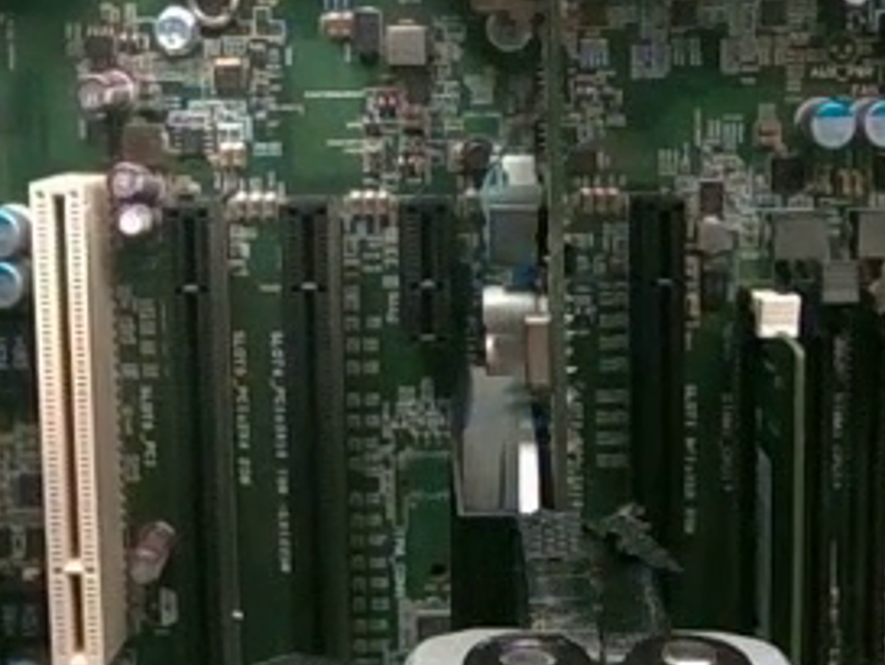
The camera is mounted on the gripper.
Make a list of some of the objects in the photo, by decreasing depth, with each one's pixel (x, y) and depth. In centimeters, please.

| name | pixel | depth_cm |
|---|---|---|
| black memory slot | [656, 274] | 22.7 |
| black memory slot | [309, 231] | 22.7 |

